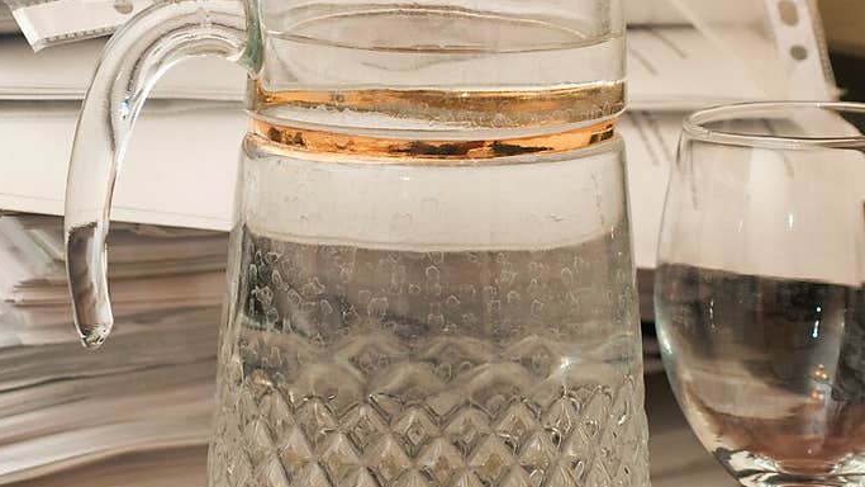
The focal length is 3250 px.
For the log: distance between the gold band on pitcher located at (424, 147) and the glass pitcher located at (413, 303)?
4.1 cm.
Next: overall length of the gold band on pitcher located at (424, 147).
9.6 cm.
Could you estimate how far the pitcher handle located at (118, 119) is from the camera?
88.4 cm.
